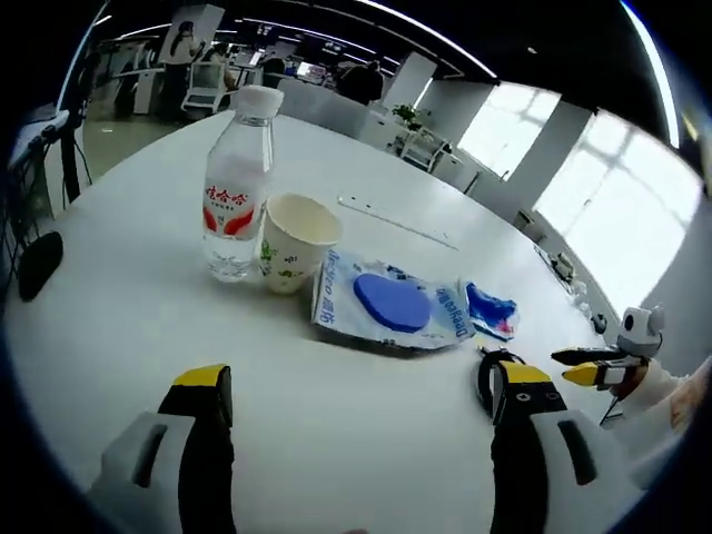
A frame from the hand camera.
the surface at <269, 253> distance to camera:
8 in
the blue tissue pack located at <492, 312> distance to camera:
14 in
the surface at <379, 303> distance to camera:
10 in
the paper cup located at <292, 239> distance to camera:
7 in
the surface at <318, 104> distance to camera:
33 in
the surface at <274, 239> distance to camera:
7 in
